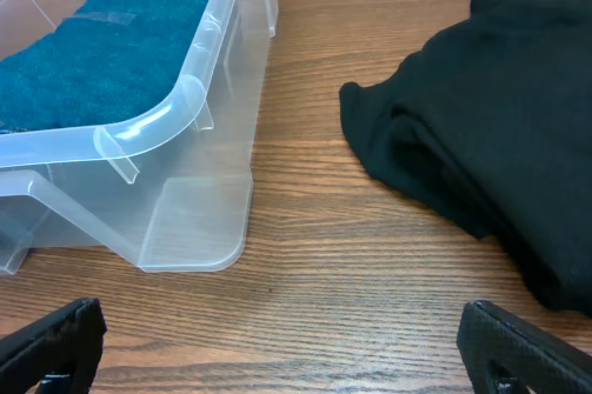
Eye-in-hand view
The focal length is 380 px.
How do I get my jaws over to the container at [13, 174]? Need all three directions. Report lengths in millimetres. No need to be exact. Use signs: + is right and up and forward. (-112, 8, 72)
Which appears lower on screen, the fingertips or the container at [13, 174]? the fingertips
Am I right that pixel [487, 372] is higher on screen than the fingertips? no
